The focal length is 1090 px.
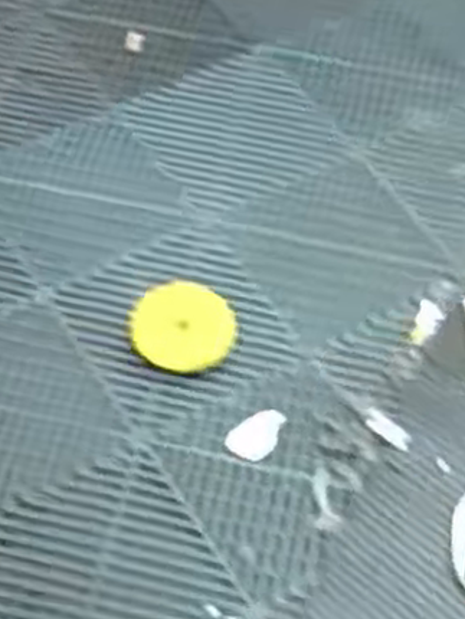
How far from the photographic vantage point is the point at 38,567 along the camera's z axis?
950mm

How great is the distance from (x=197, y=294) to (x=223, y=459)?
0.627ft

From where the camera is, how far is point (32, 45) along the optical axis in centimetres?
138.4

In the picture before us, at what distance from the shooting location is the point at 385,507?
3.237 feet

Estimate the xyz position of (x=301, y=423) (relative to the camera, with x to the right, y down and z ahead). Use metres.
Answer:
(0.066, 0.109, 1.039)

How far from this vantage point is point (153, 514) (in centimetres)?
97.5

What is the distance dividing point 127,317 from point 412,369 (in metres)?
0.289

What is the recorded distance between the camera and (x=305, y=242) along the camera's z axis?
1224 mm

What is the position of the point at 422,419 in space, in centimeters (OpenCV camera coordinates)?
(18.0, 10.5, 104.3)

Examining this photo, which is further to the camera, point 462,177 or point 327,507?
point 462,177

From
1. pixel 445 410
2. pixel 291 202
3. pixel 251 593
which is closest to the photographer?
pixel 251 593

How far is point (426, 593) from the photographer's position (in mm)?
942

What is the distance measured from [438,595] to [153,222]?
1.692 feet

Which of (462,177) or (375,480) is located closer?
(375,480)

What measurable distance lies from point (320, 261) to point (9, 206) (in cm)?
35.3

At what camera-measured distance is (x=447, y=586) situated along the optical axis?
37.15 inches

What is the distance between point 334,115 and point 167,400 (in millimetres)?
463

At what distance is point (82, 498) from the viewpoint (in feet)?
3.242

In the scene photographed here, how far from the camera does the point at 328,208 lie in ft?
4.116

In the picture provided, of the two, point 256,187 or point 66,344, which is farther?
point 256,187

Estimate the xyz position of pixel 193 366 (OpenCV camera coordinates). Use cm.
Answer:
(-3.8, 5.6, 107.5)

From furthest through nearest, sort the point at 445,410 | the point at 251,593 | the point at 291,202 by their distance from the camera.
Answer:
1. the point at 291,202
2. the point at 445,410
3. the point at 251,593

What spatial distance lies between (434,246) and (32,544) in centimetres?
54.0
